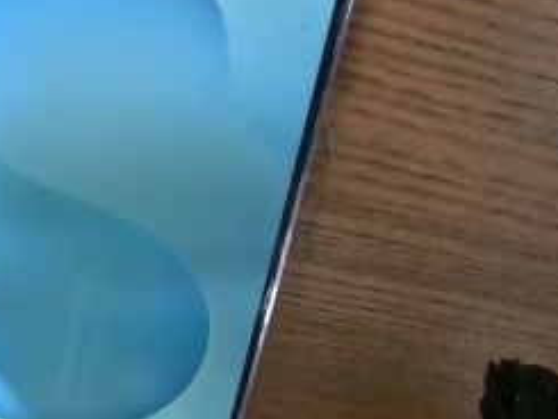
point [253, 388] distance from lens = 0.152 m
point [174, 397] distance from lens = 0.139 m
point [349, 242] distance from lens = 0.137 m
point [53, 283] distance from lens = 0.122 m
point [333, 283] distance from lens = 0.141 m
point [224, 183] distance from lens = 0.117 m
